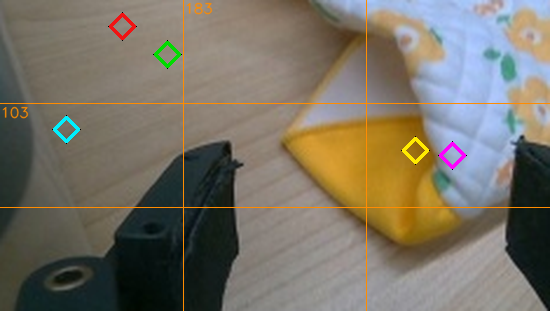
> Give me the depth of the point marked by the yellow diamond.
0.175 metres
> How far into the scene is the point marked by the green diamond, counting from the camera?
0.220 metres
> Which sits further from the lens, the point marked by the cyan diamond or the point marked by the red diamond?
the point marked by the red diamond
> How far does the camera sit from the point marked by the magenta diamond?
0.151 metres
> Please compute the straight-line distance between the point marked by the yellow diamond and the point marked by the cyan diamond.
0.130 metres
